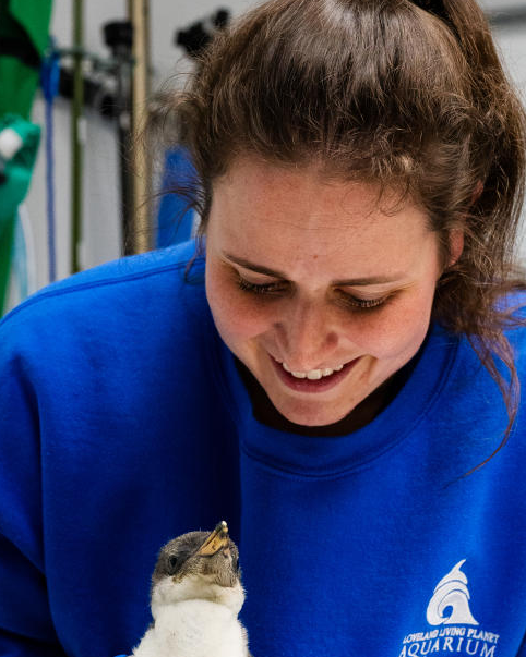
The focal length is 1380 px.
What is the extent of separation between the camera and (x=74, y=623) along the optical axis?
1300 millimetres

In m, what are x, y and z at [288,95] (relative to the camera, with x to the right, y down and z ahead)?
(0.02, -0.17, 1.05)

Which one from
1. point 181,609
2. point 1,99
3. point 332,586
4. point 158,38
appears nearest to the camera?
point 181,609

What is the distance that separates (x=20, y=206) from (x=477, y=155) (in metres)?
1.44

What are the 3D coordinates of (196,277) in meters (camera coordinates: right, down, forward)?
(-0.07, -0.05, 1.40)

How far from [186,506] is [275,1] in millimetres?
472

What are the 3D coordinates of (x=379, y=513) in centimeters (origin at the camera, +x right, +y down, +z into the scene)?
(11, 17, 126)

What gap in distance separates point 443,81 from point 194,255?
0.37 meters

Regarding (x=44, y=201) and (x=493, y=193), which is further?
(x=44, y=201)

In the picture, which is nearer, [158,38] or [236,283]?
[236,283]

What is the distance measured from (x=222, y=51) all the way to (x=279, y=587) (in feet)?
1.58

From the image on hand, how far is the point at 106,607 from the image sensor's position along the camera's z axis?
4.26 feet

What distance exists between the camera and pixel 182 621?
1.01 metres

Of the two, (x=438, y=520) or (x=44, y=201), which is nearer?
(x=438, y=520)

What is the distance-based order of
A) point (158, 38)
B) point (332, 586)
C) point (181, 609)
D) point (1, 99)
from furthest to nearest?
point (158, 38) → point (1, 99) → point (332, 586) → point (181, 609)

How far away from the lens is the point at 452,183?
1.14 m

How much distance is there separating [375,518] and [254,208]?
344 millimetres

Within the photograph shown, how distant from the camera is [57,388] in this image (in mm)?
1313

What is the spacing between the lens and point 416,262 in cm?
111

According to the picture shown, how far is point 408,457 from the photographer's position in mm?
1271

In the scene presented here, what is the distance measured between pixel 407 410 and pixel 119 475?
0.28m

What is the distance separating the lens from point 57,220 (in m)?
3.07

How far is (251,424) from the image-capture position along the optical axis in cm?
128
